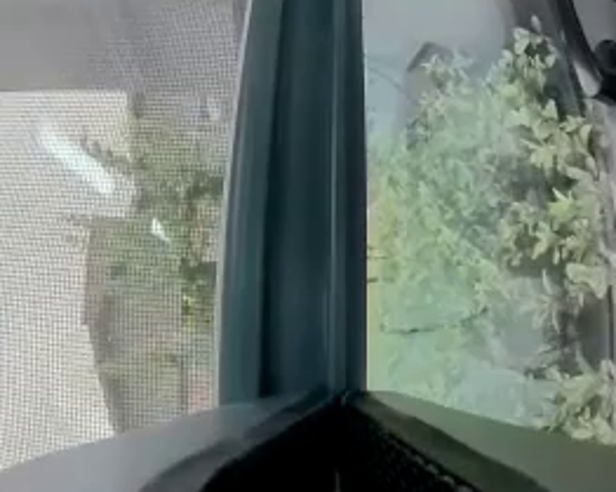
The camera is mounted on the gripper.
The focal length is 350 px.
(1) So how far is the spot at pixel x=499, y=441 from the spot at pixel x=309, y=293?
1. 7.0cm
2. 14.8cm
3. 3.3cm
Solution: 1
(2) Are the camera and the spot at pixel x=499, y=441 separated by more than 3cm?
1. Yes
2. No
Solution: 1
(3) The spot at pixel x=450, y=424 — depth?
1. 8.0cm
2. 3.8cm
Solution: 1
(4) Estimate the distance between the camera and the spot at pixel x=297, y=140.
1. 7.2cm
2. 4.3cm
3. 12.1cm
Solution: 3
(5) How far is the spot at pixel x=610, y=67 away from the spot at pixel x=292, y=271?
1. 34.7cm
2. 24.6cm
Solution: 1
